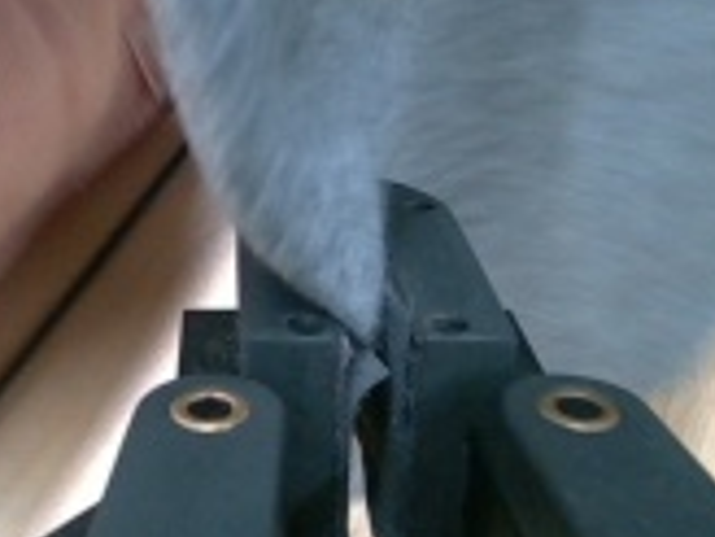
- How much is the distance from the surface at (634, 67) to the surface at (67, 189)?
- Around 18.2 centimetres, point to point.
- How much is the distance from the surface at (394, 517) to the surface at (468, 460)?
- Around 0.9 centimetres, point to point.
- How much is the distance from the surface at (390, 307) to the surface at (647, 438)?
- Around 2.7 centimetres, point to point.
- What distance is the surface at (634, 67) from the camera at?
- About 14.6 centimetres from the camera.
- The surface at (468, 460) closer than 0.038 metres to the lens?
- No
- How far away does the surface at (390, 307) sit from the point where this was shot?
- 9.0 centimetres from the camera.
